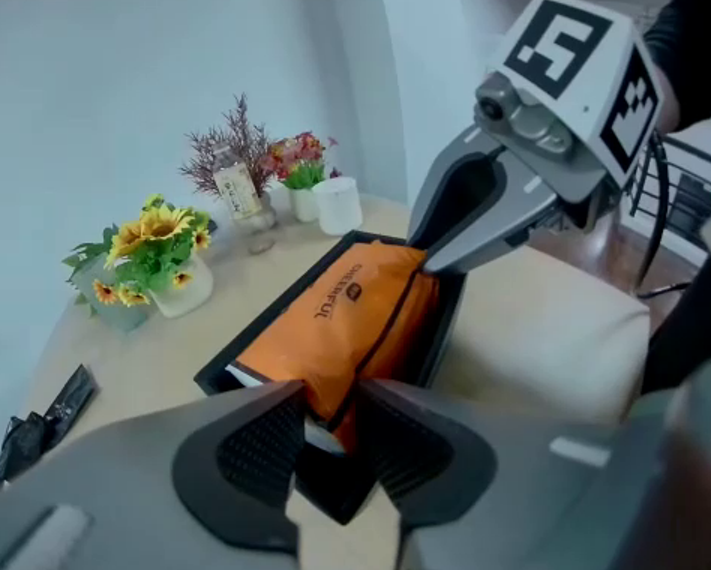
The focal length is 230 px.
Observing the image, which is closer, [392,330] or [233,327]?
[392,330]

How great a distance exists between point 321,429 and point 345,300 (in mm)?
69

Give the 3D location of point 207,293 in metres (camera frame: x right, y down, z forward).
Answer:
(-0.249, 0.016, 0.337)

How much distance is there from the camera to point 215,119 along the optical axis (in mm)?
548

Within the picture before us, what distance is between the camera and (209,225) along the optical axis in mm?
564

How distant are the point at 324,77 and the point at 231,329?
953mm

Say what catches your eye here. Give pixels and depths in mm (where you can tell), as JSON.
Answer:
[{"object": "container", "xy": [246, 342]}, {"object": "pack", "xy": [354, 311], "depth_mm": 127}]

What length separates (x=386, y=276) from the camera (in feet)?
0.510

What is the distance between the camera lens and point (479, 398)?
186 mm

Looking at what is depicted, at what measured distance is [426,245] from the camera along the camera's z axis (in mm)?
186

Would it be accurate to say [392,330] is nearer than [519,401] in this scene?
Yes

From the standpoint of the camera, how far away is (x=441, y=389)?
0.198m

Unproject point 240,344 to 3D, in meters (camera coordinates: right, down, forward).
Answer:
(-0.082, 0.044, 0.149)

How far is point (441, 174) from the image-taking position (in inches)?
6.42

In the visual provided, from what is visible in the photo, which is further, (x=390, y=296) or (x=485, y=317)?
(x=485, y=317)

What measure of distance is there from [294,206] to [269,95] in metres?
0.520

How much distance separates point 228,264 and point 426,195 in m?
0.392

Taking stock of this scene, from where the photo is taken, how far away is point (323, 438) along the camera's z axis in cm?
10.2
